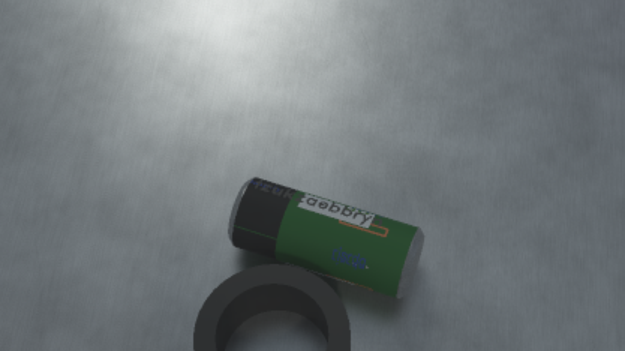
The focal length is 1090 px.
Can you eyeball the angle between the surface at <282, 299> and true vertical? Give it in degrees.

0

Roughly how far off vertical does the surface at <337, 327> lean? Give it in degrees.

90

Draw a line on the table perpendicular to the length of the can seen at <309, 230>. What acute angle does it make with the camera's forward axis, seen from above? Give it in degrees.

20

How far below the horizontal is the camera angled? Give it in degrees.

61

